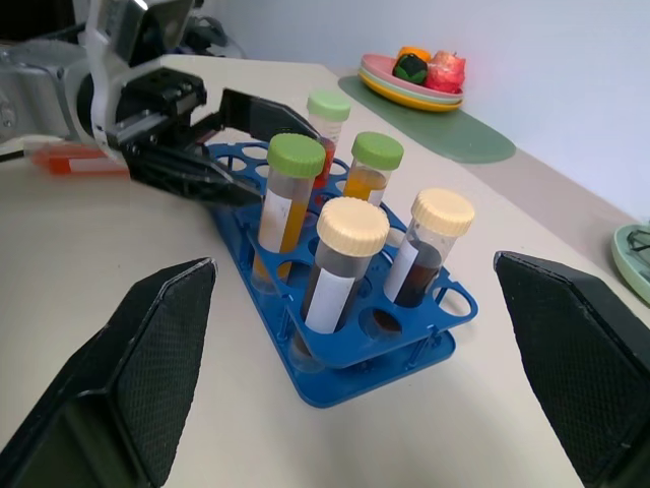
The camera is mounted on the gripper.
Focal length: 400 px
Q1. Depth of pixel x=243, y=218 from the viewer? Give it in mm.
A1. 289

Q2. Guess how far pixel x=551, y=411 is from the lens. Give it in mm.
A2. 77

Q3. Which of these two is further from the camera: pixel x=562, y=172, pixel x=348, y=345?
A3. pixel x=562, y=172

Q4. Out of pixel x=28, y=148 and pixel x=273, y=281, which is closer in?
A4. pixel x=273, y=281

Q5. Give me the direct distance from pixel x=243, y=218 to pixel x=562, y=172. Give it in mm.
A5. 567

